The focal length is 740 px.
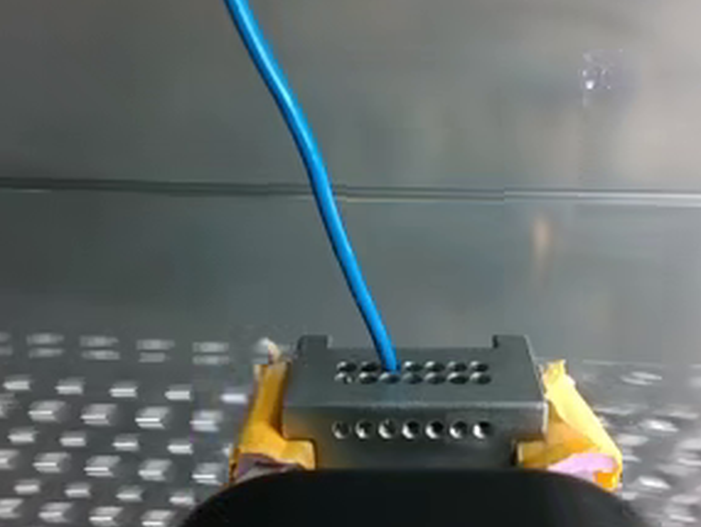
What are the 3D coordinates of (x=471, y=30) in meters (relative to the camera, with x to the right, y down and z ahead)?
(0.035, -0.067, 0.213)

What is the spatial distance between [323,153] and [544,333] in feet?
0.291

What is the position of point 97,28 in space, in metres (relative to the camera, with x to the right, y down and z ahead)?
(-0.077, -0.072, 0.236)

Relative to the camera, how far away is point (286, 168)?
233 mm

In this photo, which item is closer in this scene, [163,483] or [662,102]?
[662,102]

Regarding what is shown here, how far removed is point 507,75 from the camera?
0.701 feet

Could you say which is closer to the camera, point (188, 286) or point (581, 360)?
point (581, 360)

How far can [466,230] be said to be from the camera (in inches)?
8.89

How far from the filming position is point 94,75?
24.0 cm

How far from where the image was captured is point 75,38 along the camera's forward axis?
0.238 m

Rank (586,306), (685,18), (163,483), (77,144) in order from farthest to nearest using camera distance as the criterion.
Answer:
(163,483), (77,144), (586,306), (685,18)

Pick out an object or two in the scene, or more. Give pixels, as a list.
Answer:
- cable (306,156)

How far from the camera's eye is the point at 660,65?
0.671ft

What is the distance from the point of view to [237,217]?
240 mm

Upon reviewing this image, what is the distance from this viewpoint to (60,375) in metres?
0.266

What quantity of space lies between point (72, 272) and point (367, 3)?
5.17 inches

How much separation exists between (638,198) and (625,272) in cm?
2.2

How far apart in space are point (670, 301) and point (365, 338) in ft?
0.312
